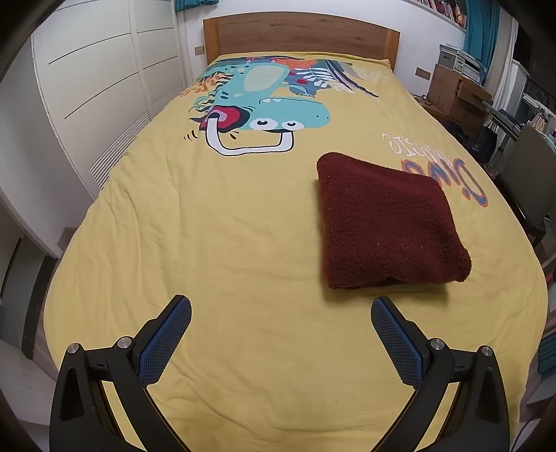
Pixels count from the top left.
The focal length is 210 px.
- Let me know the depth of the spot at pixel [407, 194]. [mm] Answer in a sentence.
- It's about 316 millimetres away.
- Given 600 millimetres, is the bed near [215, 243] nearer the camera than that?
- yes
- what depth is the cloth near [386, 224] at
[mm] Answer in a sentence.
- It's about 290 millimetres away.
- What's the z-distance of the spot at pixel [171, 394] from the camera? [mm] Tell me briefly.
- Looks like 213 millimetres.
